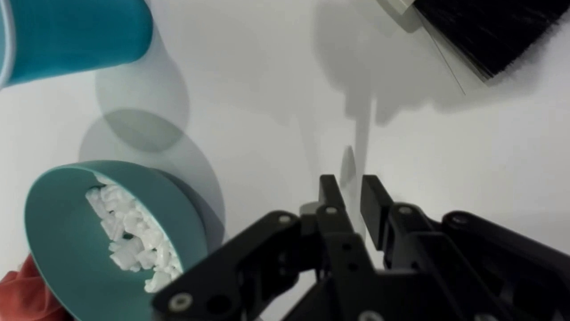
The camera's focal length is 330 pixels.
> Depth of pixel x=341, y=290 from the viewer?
It's 7.8 centimetres away.
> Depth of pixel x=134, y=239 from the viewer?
About 32.4 centimetres from the camera.
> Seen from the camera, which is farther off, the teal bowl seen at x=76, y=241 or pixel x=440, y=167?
The farther one is the teal bowl seen at x=76, y=241.
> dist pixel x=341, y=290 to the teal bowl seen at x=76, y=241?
Somewhere around 32.9 centimetres.
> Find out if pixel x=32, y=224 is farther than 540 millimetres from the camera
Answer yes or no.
No.
